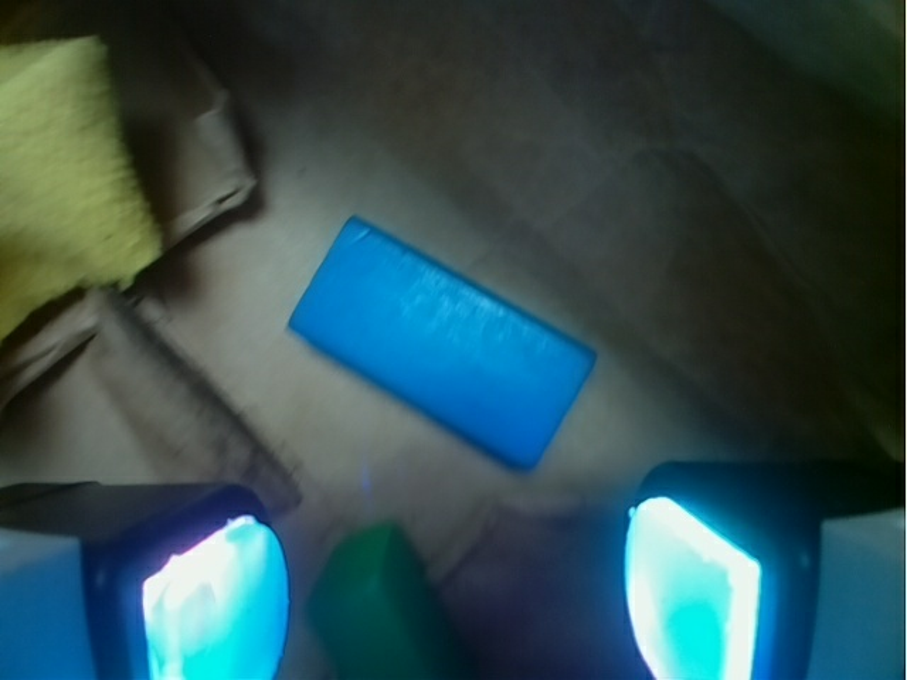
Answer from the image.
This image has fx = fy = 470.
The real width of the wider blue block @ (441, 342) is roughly three centimetres.
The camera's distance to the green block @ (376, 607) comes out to eight centimetres.
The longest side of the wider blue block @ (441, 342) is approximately six centimetres.
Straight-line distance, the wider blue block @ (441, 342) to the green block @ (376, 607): five centimetres.
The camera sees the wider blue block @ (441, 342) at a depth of ten centimetres.
